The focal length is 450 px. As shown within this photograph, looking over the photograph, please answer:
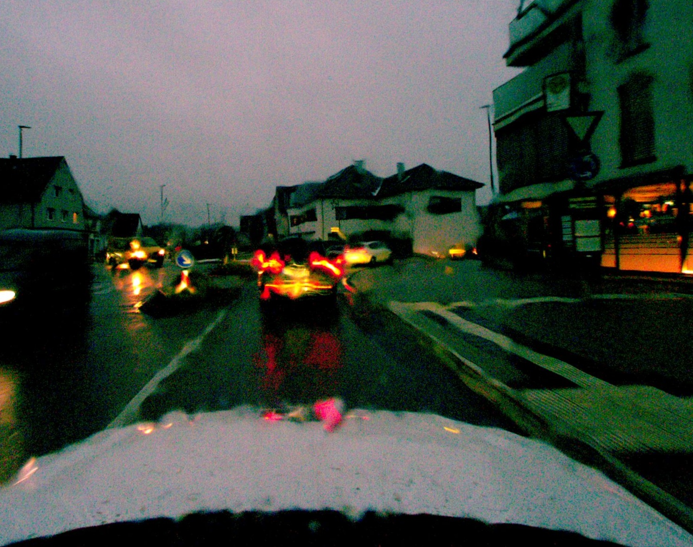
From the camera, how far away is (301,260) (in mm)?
9625

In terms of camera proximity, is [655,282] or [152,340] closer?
[152,340]

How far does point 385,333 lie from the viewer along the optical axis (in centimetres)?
759

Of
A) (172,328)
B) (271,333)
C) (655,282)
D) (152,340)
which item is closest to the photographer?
(152,340)

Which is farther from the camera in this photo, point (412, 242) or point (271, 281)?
point (412, 242)

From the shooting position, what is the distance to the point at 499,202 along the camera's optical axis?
802 inches

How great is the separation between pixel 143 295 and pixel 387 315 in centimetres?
717

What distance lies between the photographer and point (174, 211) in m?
10.5

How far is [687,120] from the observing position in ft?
40.8

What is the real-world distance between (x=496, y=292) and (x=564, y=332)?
493cm

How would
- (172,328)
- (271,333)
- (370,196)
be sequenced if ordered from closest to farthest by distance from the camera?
(172,328) → (271,333) → (370,196)

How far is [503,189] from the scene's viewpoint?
20.1m

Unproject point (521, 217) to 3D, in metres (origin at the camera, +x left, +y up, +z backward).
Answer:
(-7.31, 2.43, -20.15)

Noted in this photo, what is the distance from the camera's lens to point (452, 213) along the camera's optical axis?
50.6m

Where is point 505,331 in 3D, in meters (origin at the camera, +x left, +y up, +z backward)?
(-2.23, -0.80, -6.91)

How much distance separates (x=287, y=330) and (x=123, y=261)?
21316 mm

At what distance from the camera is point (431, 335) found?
6.74 metres

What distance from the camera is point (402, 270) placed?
20284mm

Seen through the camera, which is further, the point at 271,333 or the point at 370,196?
the point at 370,196

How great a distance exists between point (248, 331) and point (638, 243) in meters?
12.4

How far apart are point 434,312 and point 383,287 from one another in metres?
5.45

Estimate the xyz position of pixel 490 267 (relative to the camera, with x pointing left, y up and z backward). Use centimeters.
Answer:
(-647, 33, -2185)

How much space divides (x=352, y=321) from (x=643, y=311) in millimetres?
4767
